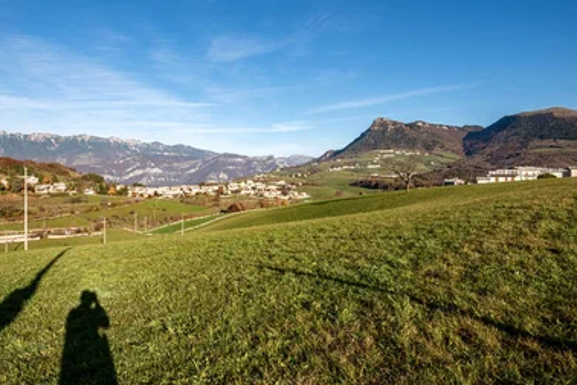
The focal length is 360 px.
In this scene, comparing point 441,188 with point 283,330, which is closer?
point 283,330

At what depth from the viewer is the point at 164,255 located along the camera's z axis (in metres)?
18.4

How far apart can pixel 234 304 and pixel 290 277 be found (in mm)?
2583

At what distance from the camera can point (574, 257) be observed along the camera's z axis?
10.2 m

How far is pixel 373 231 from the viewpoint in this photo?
57.4ft

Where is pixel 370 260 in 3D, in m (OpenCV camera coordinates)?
(2.58, 2.22, 12.23)

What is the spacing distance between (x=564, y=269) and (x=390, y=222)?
34.8ft

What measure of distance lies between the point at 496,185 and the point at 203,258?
40354 millimetres

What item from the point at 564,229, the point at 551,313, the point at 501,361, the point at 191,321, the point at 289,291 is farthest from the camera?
the point at 564,229

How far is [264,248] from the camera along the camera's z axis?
16977mm

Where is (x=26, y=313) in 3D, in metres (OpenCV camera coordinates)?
(-7.76, 3.60, 10.00)

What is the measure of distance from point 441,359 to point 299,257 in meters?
8.41

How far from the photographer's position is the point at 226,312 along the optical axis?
28.8 feet

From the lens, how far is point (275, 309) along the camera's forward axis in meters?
8.71

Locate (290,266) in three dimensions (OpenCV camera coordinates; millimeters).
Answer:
(-17, 2596, 12776)

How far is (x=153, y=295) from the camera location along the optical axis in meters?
11.0

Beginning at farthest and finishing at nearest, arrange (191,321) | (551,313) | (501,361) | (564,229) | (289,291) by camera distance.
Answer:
1. (564,229)
2. (289,291)
3. (191,321)
4. (551,313)
5. (501,361)

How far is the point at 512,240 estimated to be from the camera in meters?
12.3

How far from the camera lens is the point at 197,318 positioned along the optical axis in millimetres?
8577

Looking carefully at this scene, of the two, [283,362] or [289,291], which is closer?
[283,362]

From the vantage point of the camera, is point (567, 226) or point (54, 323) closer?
point (54, 323)

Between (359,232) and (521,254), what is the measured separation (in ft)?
24.5

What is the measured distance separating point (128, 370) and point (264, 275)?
605cm
